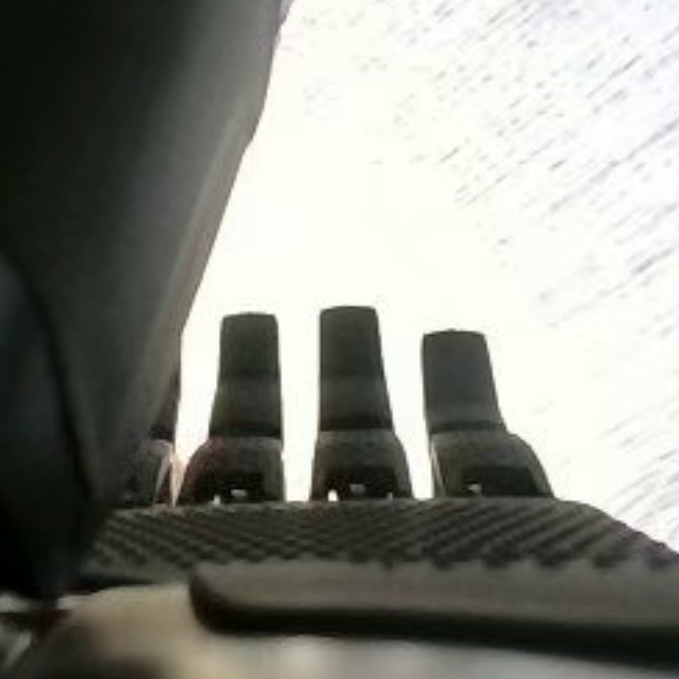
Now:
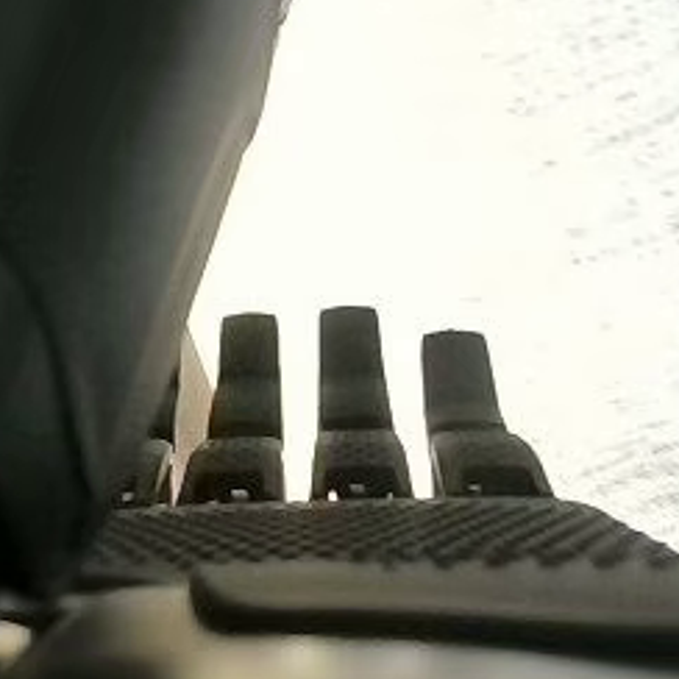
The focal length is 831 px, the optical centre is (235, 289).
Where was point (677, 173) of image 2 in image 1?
[624, 222]
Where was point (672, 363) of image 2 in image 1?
[666, 394]
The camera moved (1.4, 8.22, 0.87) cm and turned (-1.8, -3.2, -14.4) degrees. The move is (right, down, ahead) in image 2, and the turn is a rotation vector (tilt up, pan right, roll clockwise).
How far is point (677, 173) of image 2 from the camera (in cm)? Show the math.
In image 1: (624, 222)
Lens distortion: small
Without the rotation = (624, 222) rotated by (1.8, 3.2, 14.4) degrees = (690, 301)
Shift in y = 301 - 173 = 128 px
Pixels from centre = 301 - 289 = 12 px
Depth = (focal length * move down - pixels from centre * move ahead) / shift = (831 * 8.22 - 12 * 0.87) / 128 = (6830.82 - 10.44) / 128 = 6820.38 / 128 = 53.3 cm
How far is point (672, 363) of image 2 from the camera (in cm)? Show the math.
In image 1: (666, 394)
Lens distortion: small
Without the rotation = (666, 394) rotated by (1.8, 3.2, 14.4) degrees = (686, 483)
Shift in y = 483 - 363 = 120 px
Pixels from centre = 483 - 289 = 194 px
Depth = (focal length * move down - pixels from centre * move ahead) / shift = (831 * 8.22 - 194 * 0.87) / 120 = (6830.82 - 168.78) / 120 = 6662.04 / 120 = 55.5 cm
